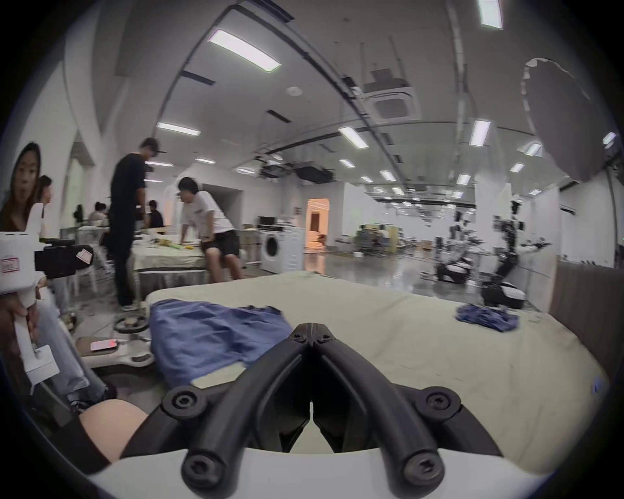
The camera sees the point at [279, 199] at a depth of 8.26 m.
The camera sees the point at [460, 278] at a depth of 3.10 m.
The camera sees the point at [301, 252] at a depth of 3.48 m.
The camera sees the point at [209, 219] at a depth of 1.66 m.
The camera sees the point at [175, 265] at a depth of 1.25 m.
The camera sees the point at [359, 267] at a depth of 4.73 m.
